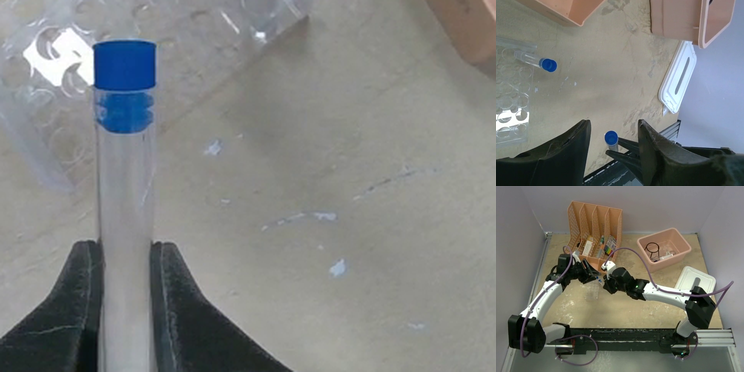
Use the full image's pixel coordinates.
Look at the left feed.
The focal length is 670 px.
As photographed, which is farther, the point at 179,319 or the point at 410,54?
the point at 410,54

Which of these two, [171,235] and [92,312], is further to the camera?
[171,235]

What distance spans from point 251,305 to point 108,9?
144 millimetres

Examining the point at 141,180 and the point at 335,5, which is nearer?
the point at 141,180

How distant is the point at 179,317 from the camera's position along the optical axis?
99mm

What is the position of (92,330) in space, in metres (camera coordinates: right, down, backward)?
(-0.022, 0.021, -0.093)

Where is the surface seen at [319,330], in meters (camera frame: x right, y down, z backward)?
(0.028, 0.059, -0.280)

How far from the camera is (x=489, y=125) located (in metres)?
0.29

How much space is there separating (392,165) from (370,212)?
2.1 centimetres

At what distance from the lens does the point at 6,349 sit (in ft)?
0.28

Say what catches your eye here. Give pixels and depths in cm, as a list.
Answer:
- tube (123,177): 13.4 cm

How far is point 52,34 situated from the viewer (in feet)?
0.96

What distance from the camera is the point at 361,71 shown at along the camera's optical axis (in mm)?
291

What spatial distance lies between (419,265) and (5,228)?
17.7cm

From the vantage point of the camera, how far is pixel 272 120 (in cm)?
28.9

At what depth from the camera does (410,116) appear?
28.8 centimetres

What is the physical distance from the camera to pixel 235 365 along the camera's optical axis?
3.27 inches

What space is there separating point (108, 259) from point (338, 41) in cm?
19.0
